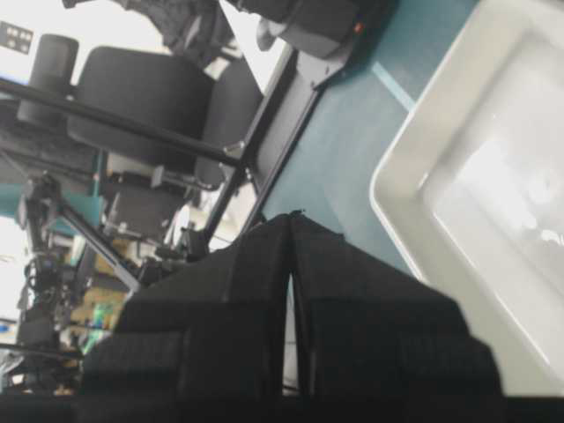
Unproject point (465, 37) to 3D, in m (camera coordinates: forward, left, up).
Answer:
(0.451, -0.147, 0.144)

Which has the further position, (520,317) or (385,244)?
(385,244)

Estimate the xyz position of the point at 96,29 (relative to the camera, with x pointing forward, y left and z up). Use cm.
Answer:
(382.5, 121.7, 127.1)

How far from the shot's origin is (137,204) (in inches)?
127.78

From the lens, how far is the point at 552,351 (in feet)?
1.159

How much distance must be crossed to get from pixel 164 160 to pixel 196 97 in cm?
33.1

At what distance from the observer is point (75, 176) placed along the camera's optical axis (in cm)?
321.8

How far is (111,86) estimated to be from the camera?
7.844 ft

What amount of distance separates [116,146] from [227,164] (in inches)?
56.61

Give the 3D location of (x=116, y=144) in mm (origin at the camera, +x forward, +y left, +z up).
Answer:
(2319, 655, 306)

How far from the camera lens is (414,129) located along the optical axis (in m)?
0.492

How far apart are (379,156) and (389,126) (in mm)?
32

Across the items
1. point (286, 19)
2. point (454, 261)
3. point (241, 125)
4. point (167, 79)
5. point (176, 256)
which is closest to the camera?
point (454, 261)

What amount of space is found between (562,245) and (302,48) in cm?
47.4

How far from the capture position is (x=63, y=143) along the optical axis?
3.204 m

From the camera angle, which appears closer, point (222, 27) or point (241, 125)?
point (241, 125)

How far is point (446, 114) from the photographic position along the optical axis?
0.483m

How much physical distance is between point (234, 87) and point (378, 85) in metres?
1.667

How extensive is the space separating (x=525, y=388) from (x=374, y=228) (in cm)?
24.8

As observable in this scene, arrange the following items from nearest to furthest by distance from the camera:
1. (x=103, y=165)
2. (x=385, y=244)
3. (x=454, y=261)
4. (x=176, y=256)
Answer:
(x=454, y=261) < (x=385, y=244) < (x=176, y=256) < (x=103, y=165)

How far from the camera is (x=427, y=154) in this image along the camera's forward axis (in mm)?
503

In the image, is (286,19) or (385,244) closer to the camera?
(385,244)

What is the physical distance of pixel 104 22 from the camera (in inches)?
150.40
